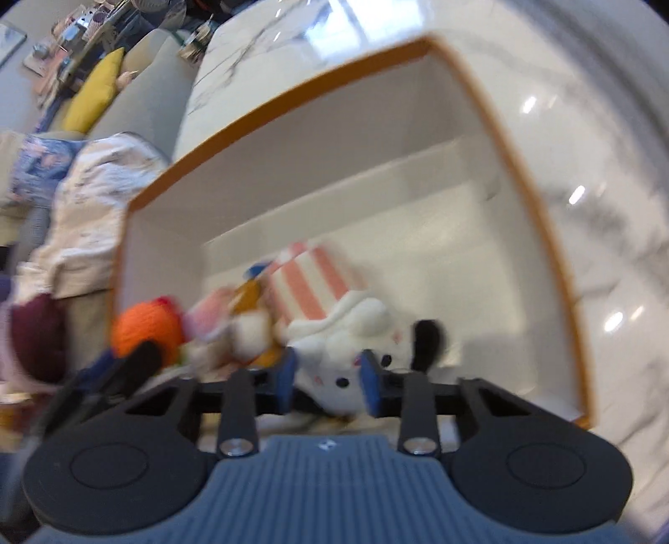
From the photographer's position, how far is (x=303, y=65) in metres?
0.377

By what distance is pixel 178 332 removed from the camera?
0.163 metres

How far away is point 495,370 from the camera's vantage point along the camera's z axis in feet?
0.626

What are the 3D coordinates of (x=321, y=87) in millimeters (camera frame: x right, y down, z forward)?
(-6, -128, 177)

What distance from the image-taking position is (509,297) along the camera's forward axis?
19.7 centimetres

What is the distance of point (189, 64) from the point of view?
1056 millimetres

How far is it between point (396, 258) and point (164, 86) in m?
1.252

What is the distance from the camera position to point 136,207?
259 millimetres

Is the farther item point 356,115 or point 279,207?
point 279,207

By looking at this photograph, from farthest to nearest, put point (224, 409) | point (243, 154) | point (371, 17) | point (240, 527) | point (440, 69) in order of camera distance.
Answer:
point (371, 17)
point (243, 154)
point (440, 69)
point (224, 409)
point (240, 527)

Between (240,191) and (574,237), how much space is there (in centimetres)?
28.8

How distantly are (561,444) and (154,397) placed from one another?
0.104 meters

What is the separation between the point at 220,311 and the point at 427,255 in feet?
0.536

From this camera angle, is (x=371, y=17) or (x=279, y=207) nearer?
(x=279, y=207)

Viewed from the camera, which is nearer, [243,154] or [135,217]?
[243,154]

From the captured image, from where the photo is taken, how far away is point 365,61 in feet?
0.523

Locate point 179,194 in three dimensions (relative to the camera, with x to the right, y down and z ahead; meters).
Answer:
(-0.140, -0.081, 0.259)

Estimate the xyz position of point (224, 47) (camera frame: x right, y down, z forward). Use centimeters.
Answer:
(-24.4, -54.0, 54.3)

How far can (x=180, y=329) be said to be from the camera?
0.165 metres

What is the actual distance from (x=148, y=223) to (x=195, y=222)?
53 mm

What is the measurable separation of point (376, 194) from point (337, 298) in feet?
0.420

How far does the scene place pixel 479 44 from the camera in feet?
0.839

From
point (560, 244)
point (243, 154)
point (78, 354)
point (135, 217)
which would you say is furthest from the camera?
point (78, 354)
